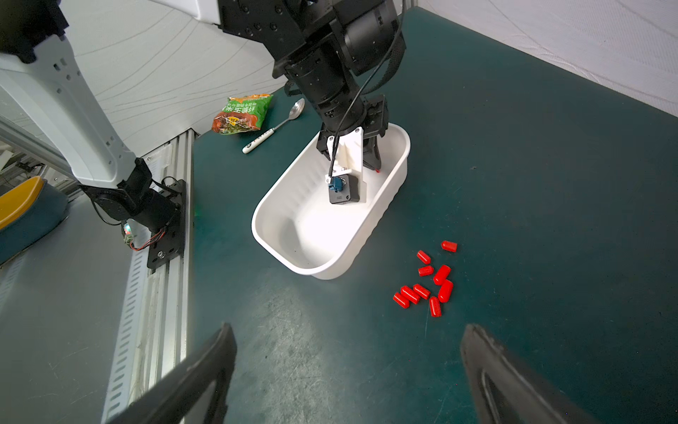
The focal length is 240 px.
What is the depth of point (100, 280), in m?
0.478
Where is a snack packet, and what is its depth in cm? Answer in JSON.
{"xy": [243, 113], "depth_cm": 58.9}
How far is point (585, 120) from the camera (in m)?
0.368
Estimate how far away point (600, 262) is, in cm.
26.8
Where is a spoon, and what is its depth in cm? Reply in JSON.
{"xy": [297, 108], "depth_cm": 59.2}
